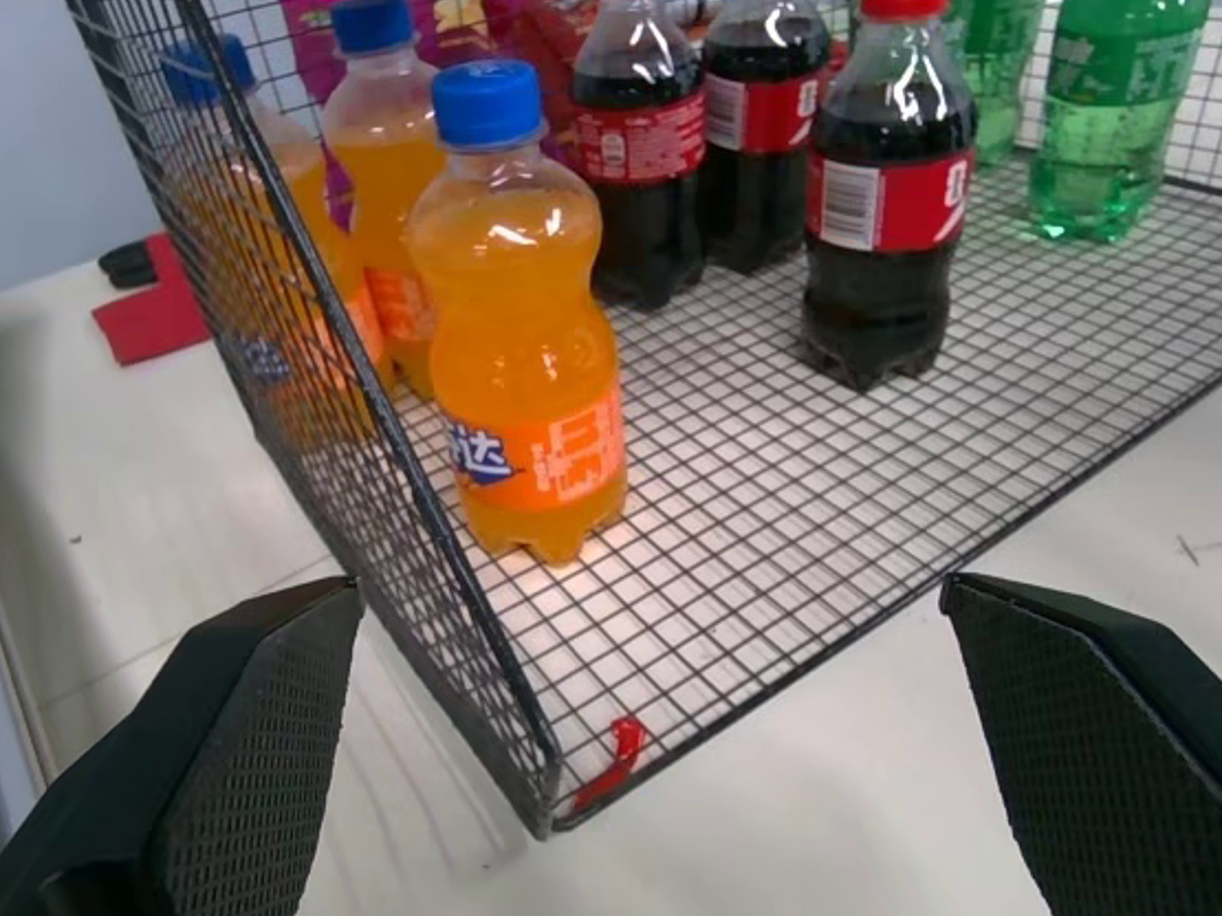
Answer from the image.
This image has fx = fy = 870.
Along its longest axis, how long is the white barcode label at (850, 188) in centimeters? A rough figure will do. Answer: 3cm or so.
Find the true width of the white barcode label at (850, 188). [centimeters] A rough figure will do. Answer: About 2cm, judging by the image.
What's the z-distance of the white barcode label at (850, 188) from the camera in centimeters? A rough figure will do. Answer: About 31cm from the camera.
